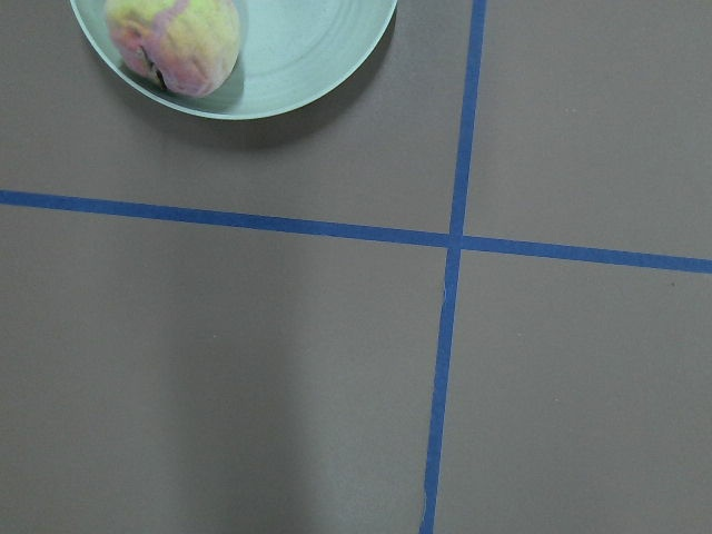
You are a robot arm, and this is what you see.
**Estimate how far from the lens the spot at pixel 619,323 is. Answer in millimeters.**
384 mm

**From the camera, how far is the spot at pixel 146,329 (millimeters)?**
373 mm

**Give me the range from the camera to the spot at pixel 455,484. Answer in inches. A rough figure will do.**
15 in

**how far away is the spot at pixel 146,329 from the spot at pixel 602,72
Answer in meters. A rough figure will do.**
0.38 m

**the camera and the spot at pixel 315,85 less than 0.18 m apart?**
nope

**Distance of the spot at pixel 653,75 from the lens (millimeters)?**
380 mm

